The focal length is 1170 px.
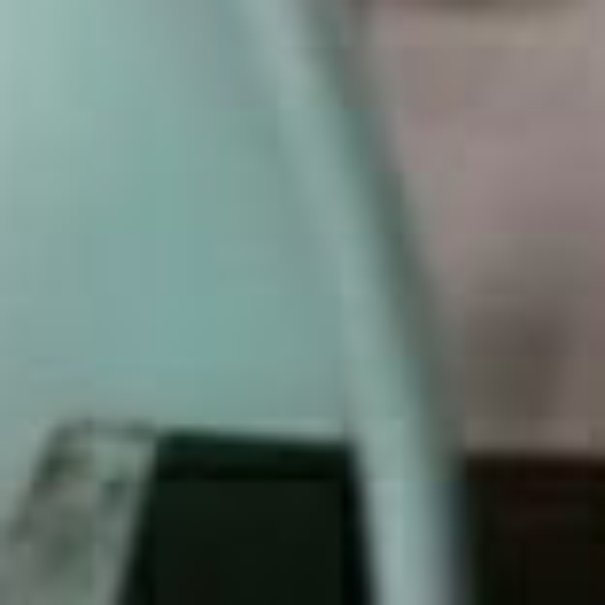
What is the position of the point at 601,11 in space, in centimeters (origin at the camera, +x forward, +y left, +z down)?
(29.4, -7.4, -7.2)

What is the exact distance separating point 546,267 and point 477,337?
0.084 feet

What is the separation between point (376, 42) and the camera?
0.316m

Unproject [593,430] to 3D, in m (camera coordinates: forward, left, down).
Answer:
(0.297, -0.074, 0.033)

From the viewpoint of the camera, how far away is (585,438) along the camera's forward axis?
0.298 m

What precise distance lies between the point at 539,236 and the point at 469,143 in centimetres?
3.1

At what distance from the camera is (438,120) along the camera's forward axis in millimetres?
310

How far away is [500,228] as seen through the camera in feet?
0.999

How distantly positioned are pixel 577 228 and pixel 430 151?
4.4cm

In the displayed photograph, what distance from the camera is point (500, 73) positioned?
304 mm

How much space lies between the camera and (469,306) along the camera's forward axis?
30.8cm

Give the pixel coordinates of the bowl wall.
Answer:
(81, 190)

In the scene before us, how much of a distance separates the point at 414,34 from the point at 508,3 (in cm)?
2.5

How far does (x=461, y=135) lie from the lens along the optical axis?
1.010 ft

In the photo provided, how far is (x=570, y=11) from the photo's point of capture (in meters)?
0.297
